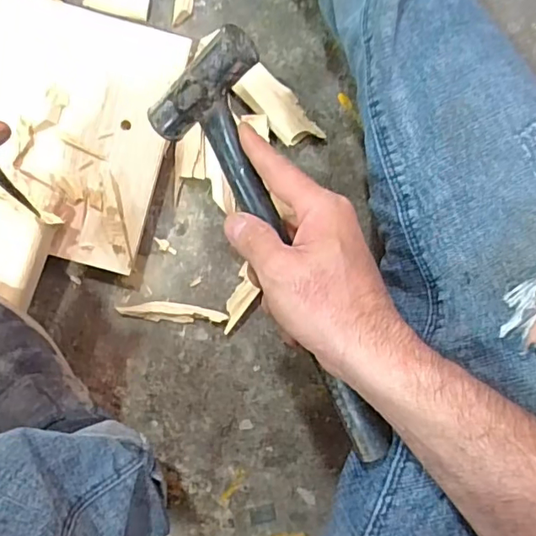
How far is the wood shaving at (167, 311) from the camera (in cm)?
51.4
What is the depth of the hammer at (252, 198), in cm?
35.3
